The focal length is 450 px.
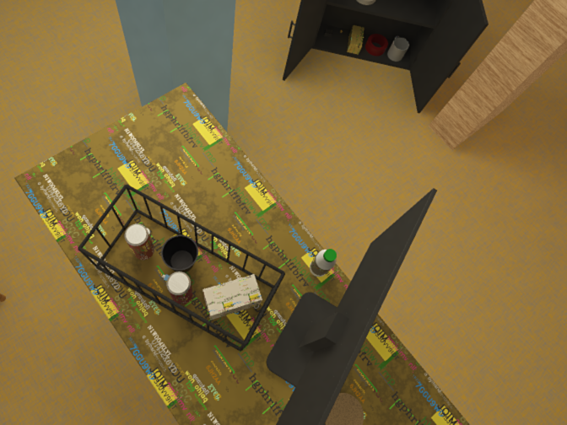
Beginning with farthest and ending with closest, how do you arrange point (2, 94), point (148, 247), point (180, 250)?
point (2, 94)
point (180, 250)
point (148, 247)

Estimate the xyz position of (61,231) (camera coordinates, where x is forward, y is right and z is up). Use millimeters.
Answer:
(1126, -566, -48)

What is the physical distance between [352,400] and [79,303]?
4.249 ft

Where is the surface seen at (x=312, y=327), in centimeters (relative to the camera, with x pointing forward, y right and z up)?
(107.8, 6.9, -27.4)

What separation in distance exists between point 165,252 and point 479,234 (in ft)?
5.666

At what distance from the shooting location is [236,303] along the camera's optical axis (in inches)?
41.60

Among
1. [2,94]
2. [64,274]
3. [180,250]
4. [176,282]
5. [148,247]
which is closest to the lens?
[176,282]

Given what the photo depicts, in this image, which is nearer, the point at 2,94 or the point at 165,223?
the point at 165,223

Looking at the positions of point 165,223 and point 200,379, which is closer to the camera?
point 200,379

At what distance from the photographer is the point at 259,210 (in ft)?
4.027

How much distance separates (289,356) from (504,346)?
4.681 feet

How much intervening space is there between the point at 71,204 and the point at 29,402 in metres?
1.045

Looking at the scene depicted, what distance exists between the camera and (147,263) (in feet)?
3.709

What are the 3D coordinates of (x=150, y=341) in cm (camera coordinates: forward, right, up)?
(106.6, -31.8, -31.0)

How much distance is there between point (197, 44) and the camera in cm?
147.6

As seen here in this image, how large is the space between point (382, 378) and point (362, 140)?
4.871ft

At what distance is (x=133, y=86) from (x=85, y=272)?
1455mm

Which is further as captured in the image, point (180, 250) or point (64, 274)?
point (64, 274)

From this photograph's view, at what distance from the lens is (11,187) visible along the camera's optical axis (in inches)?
78.91

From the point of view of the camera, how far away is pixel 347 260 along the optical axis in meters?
2.125

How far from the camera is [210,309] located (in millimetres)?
1043

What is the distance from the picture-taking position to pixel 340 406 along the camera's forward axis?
107.8 cm

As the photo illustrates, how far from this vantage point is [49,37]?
231.3 cm
